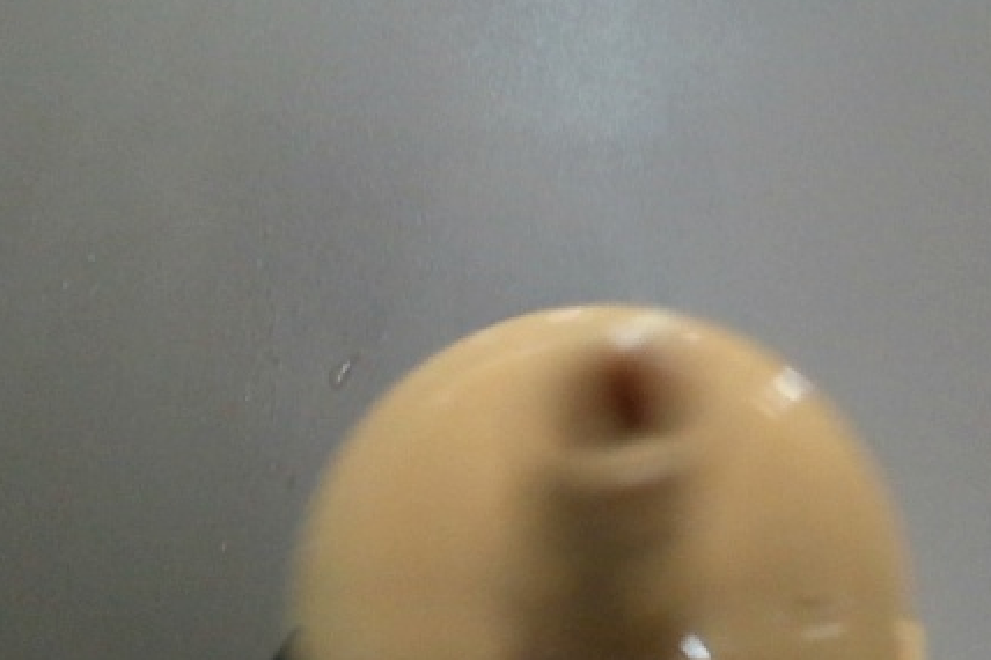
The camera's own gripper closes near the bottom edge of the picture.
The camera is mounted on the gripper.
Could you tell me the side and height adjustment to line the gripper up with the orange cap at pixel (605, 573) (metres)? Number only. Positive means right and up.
(0.008, 0.019)
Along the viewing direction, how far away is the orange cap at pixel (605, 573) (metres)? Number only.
0.150
